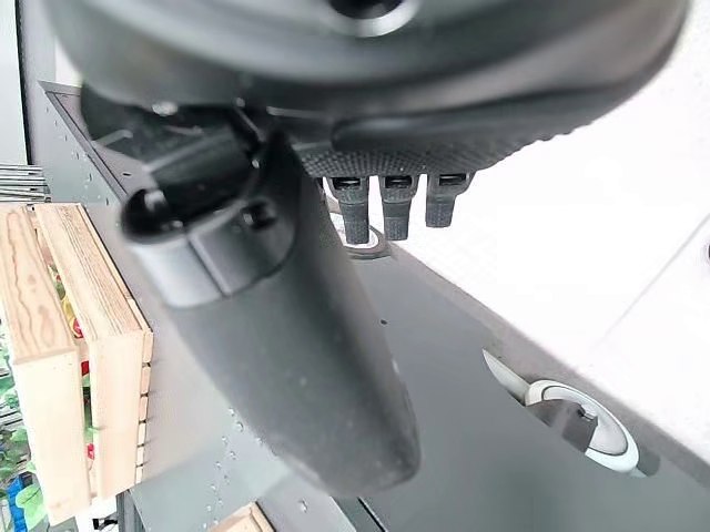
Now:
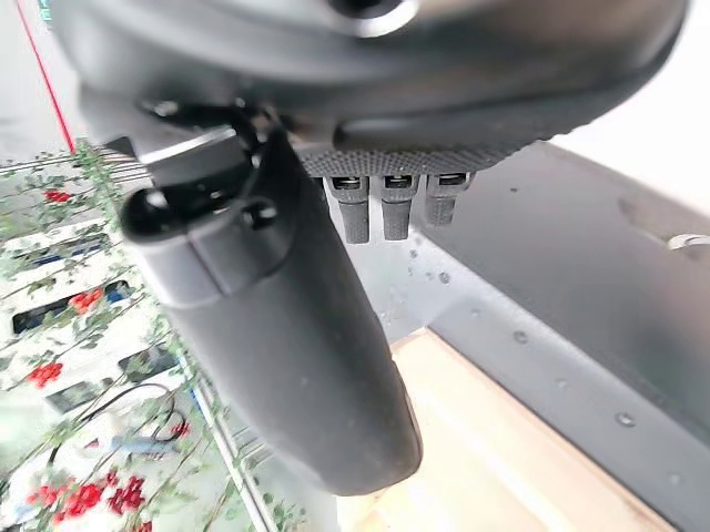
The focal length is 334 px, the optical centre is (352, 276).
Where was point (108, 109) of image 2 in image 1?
on the gripper
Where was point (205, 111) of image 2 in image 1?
on the gripper
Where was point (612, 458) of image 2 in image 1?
out of view
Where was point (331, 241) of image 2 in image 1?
on the gripper
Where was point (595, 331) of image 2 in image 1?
out of view
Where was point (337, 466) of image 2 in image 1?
on the gripper
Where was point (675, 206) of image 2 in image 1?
[535, 361]
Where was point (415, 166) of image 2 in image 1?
on the gripper
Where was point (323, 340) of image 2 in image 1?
on the gripper
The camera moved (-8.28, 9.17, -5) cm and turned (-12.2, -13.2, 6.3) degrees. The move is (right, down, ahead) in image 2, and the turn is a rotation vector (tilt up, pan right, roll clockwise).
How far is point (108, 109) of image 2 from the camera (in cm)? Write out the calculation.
In image 1: it moves with the camera, so can't triangulate
Depth ≈ 4.9 cm
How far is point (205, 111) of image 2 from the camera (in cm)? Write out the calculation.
In image 1: it moves with the camera, so can't triangulate
Depth ≈ 5.0 cm
